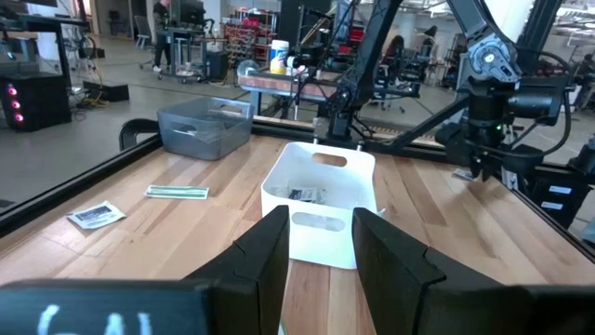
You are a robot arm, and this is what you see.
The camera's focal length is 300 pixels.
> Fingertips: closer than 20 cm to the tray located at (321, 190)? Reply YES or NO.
NO.
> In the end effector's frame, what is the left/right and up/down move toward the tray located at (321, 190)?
Right by 2.5 cm, down by 14.7 cm.
